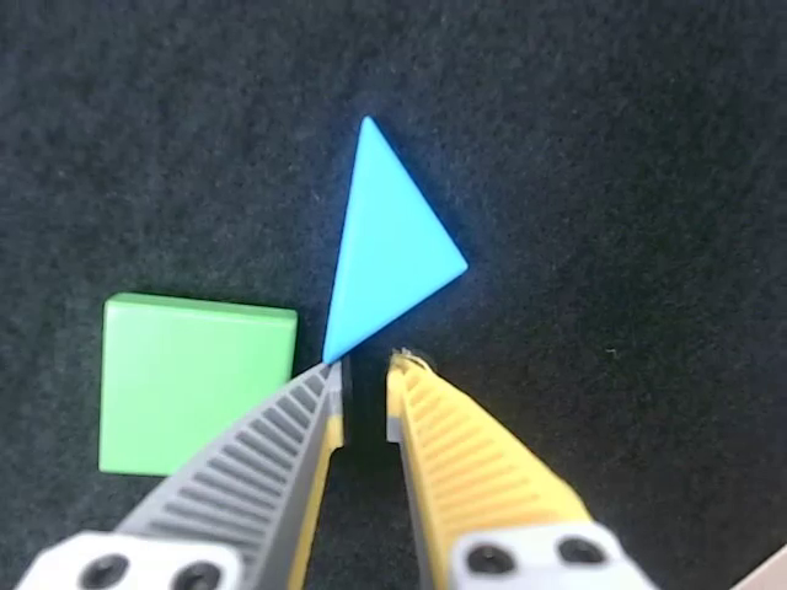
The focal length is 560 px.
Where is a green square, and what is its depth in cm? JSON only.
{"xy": [189, 386], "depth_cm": 10.9}
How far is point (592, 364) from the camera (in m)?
0.12
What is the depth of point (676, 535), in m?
0.14
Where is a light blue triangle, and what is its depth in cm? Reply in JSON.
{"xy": [391, 251], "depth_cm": 10.6}
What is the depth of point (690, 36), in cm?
11.0
